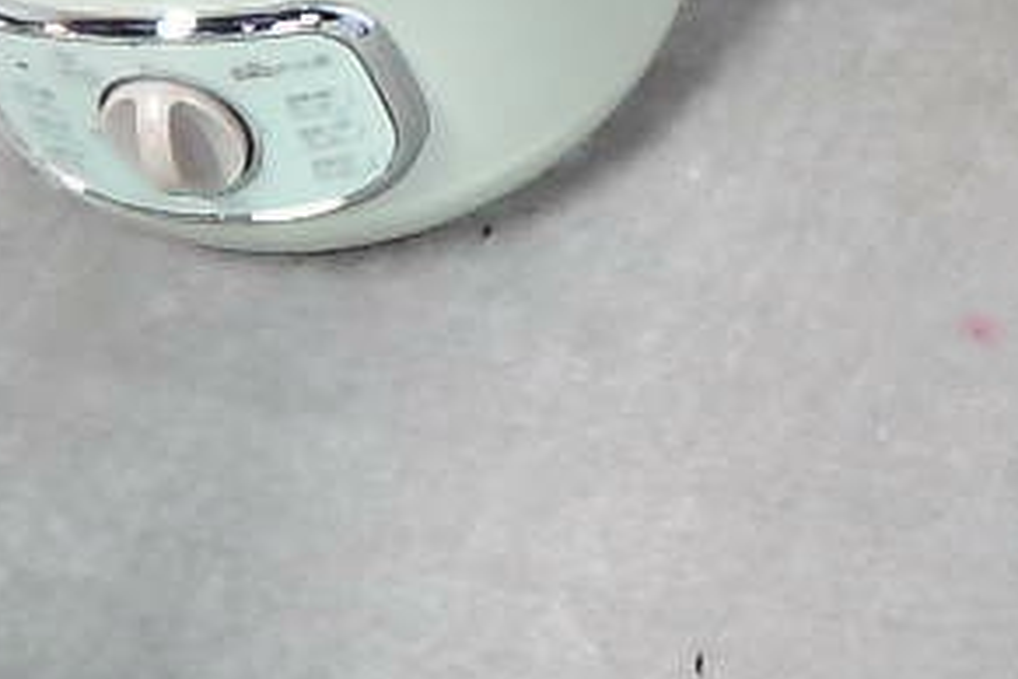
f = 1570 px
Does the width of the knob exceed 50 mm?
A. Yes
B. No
B. No
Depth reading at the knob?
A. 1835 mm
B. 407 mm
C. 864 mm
B. 407 mm
